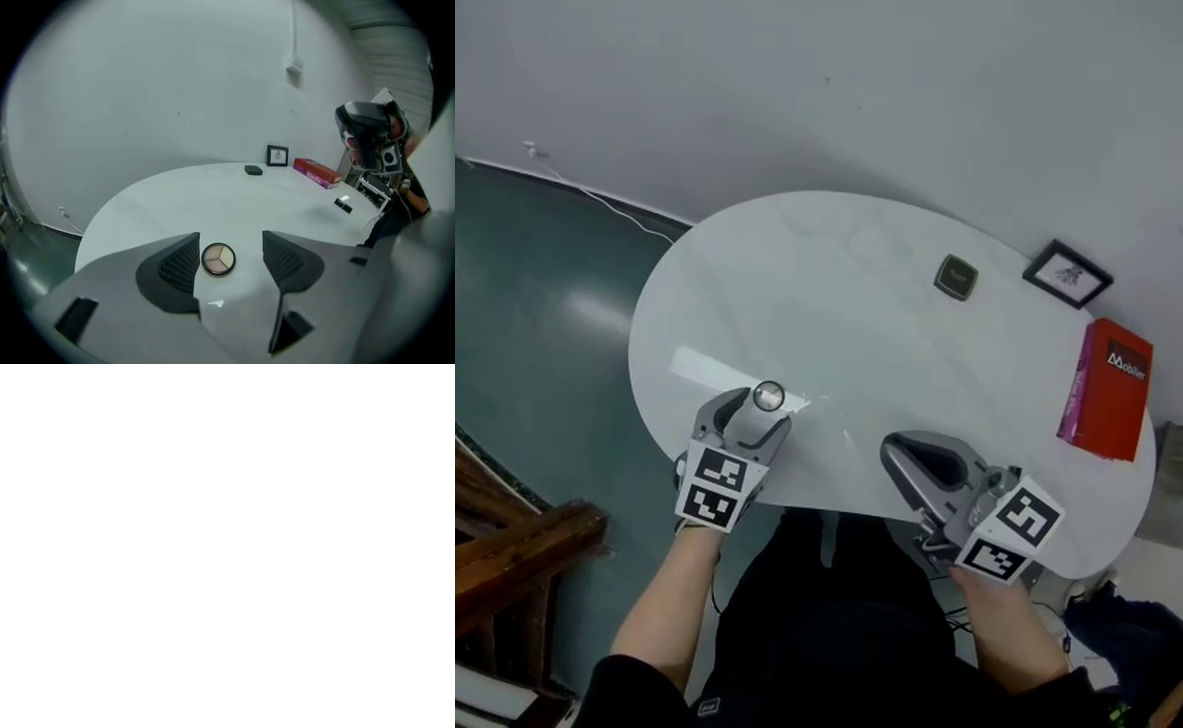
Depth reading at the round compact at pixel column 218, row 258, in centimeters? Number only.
13.9

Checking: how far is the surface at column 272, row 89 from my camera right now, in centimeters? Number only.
40.7

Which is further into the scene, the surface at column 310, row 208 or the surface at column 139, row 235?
surface at column 310, row 208

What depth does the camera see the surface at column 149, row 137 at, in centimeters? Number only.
37.8

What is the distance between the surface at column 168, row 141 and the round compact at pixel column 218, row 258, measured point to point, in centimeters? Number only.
46.5

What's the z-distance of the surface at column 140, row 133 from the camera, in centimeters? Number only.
35.6

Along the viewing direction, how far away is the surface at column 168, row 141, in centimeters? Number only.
41.0

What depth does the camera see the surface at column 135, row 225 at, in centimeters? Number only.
16.8

